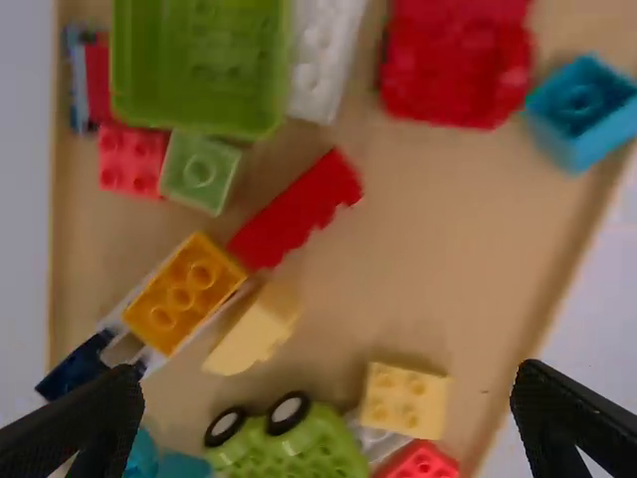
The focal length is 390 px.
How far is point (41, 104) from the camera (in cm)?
20.2
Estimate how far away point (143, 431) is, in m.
0.258
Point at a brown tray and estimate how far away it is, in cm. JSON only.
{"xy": [445, 273], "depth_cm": 20.7}
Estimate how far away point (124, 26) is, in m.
0.146
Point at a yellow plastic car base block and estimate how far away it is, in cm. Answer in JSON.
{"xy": [200, 276], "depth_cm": 18.8}
